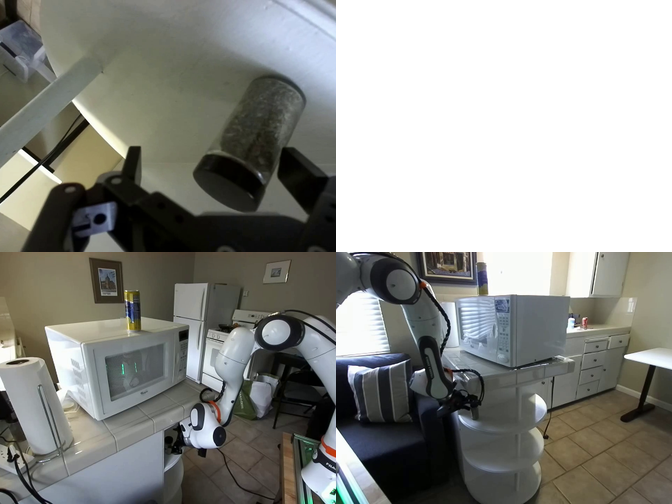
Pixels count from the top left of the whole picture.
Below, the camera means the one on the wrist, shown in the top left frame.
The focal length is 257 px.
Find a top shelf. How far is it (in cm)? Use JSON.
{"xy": [159, 97], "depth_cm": 31.6}
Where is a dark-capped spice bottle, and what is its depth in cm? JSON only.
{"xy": [257, 124], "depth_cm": 16.6}
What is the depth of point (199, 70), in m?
0.233
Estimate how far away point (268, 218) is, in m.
0.094
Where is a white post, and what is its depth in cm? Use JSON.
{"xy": [22, 112], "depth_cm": 29.5}
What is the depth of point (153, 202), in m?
0.092
